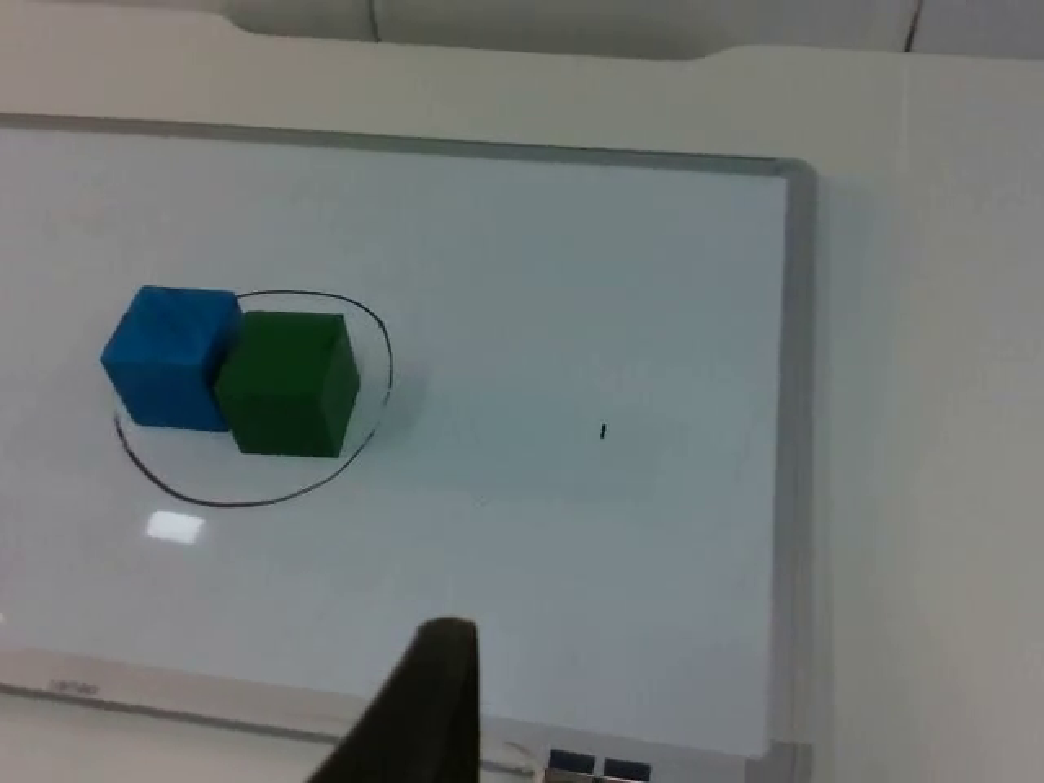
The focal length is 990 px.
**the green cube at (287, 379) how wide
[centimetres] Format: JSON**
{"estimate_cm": 7.1}

